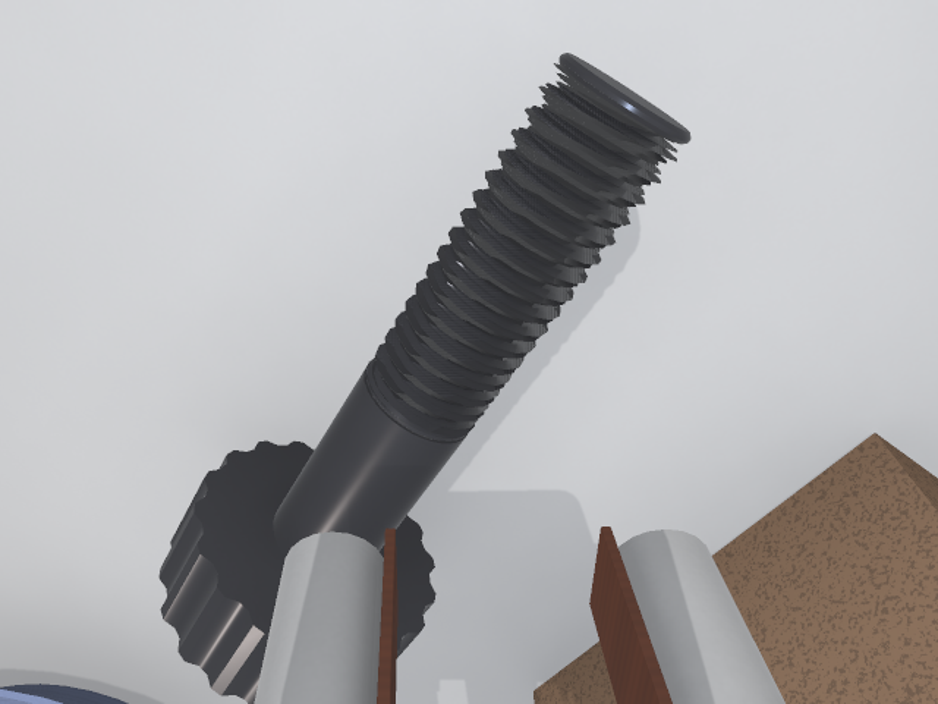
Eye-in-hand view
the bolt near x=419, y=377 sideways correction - 0.4 inches left
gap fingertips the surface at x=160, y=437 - 3.5 inches
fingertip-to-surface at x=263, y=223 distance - 2.8 inches
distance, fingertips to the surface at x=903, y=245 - 3.4 inches
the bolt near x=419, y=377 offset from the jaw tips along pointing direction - 0.7 inches
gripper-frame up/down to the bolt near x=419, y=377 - 0.7 inches up
